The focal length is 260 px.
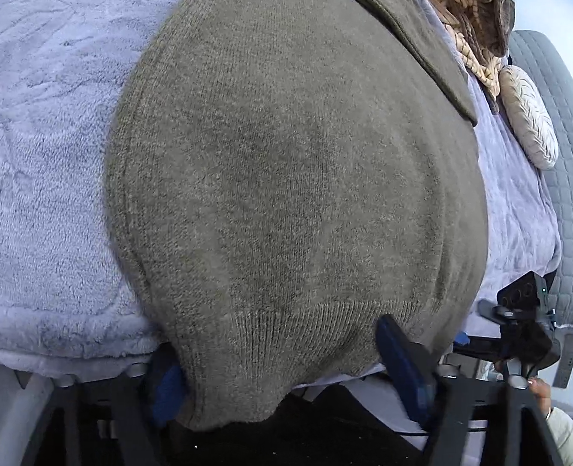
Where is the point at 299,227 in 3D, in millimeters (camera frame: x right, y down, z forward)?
(5, -2, 96)

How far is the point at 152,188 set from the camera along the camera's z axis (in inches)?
2.73

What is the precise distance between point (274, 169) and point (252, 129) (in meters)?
0.017

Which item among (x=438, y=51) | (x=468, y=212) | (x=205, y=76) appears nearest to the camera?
(x=205, y=76)

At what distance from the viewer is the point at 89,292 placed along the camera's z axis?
0.064 m

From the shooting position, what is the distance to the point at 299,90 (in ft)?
0.350

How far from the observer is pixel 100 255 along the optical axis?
65mm

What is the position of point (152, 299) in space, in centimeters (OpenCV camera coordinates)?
(-4.1, 2.0, 7.1)

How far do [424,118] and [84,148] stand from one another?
9.15 inches

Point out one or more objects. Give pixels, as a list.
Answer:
- plush lavender blanket [24, 177]

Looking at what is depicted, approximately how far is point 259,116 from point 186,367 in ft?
0.303

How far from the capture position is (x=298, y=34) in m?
0.116

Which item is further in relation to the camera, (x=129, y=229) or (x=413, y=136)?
(x=413, y=136)

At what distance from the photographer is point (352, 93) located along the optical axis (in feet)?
0.424

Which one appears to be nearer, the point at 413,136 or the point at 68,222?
the point at 68,222

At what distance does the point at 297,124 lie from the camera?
101 millimetres

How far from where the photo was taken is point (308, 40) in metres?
0.120

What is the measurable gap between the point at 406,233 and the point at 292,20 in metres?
0.143
